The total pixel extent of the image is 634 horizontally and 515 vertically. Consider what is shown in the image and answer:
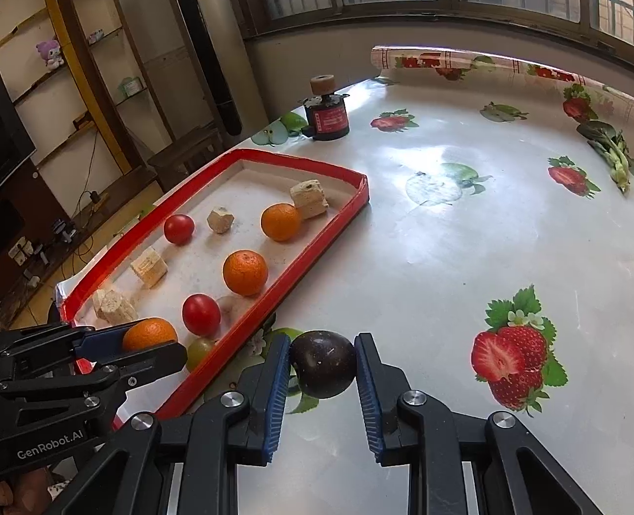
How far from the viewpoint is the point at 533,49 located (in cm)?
74.3

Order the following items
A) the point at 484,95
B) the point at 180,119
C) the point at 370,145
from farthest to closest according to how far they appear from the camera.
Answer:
the point at 180,119
the point at 484,95
the point at 370,145

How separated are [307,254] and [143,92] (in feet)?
6.602

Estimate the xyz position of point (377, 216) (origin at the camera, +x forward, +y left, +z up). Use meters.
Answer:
(0.275, -0.056, 0.038)

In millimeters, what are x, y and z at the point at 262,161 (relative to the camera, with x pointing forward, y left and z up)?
(357, 68, 118)

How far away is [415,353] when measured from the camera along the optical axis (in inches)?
7.13

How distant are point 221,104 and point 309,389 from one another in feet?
6.564

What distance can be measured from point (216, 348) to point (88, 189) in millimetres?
2105

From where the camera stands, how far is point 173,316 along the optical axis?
239mm

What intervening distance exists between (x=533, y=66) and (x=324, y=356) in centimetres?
54.5

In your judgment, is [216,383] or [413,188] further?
[413,188]

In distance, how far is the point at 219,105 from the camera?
5.610ft

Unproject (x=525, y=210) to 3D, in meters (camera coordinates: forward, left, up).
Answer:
(0.240, -0.201, 0.047)

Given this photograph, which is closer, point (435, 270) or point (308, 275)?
point (435, 270)

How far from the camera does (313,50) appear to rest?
1.473m

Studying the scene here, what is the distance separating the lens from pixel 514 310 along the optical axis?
0.593ft

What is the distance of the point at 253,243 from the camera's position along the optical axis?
0.922 ft

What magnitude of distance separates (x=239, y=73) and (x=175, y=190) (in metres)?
1.741

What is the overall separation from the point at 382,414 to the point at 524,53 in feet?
4.534

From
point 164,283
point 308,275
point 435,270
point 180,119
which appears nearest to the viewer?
point 435,270

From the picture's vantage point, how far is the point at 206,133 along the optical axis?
1464mm

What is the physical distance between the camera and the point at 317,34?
1370 mm

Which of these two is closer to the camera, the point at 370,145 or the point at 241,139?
the point at 370,145
